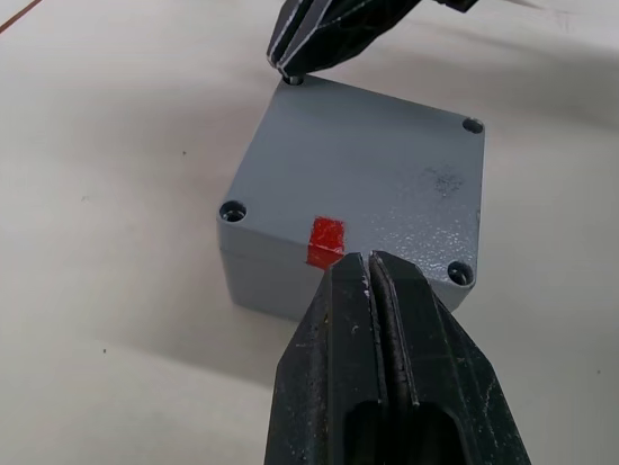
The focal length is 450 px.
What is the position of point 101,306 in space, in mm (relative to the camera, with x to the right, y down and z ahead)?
(-76, 27, 165)

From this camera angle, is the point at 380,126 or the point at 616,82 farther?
the point at 616,82

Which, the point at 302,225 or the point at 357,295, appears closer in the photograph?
the point at 357,295

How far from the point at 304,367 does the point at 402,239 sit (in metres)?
0.065

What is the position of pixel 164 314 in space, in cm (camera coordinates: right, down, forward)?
(-5.3, 3.0, 16.5)

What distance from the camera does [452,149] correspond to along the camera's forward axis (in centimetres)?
14.3

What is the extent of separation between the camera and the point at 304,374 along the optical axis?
6.4cm

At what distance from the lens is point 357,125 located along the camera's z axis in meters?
0.148

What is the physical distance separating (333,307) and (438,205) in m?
0.071

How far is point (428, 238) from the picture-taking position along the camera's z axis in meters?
0.122

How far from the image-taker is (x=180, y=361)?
0.156 m

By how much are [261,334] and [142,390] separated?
0.143ft

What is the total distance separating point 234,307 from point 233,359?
0.020 meters

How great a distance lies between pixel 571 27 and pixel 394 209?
292 mm

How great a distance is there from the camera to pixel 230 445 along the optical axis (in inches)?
5.66

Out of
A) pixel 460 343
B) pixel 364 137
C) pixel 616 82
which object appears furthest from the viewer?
pixel 616 82

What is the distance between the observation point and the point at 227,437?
145 millimetres

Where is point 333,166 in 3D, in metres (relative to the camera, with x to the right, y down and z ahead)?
(0.008, -0.021, 0.139)

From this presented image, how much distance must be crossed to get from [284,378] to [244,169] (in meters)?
0.082

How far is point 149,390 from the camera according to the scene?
0.495 feet

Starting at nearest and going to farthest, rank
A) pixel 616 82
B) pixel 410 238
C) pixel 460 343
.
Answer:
pixel 460 343 < pixel 410 238 < pixel 616 82

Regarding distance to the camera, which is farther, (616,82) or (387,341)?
(616,82)

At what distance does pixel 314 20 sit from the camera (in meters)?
0.143
